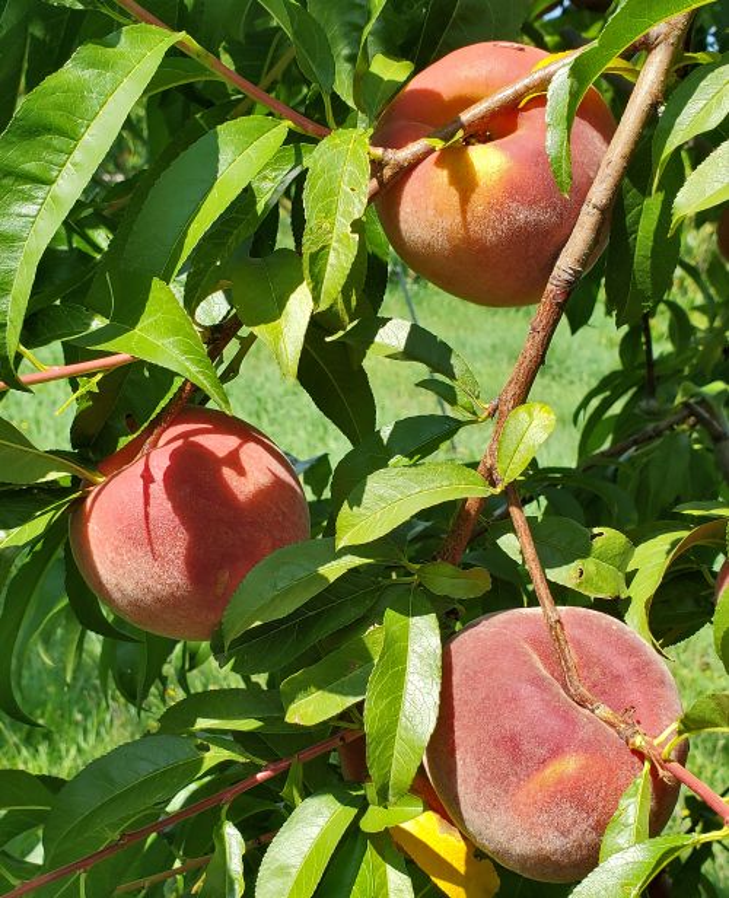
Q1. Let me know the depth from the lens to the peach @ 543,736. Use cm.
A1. 55.4 centimeters

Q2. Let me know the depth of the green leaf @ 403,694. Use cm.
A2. 56.6 centimeters

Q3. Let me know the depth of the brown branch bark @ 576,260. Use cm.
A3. 59.1 centimeters

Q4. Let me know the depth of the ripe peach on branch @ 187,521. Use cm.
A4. 61.5 centimeters

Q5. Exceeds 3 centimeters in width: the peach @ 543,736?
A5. yes

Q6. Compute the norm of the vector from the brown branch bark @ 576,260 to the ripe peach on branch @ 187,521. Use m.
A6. 0.141 meters

